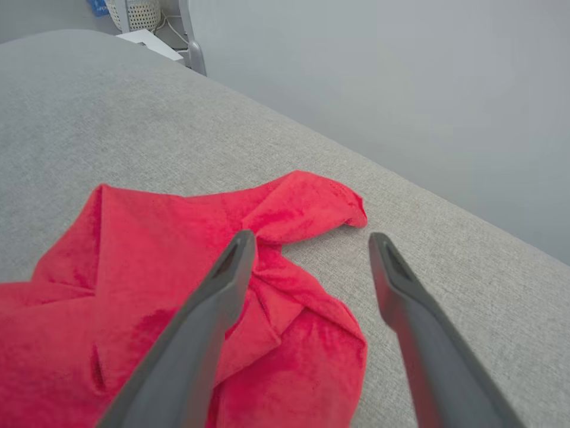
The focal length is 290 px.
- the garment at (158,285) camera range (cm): 14.8
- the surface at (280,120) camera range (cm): 32.8
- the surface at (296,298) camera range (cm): 16.3
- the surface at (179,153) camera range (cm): 26.1
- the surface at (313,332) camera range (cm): 15.9
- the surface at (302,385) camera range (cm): 14.0
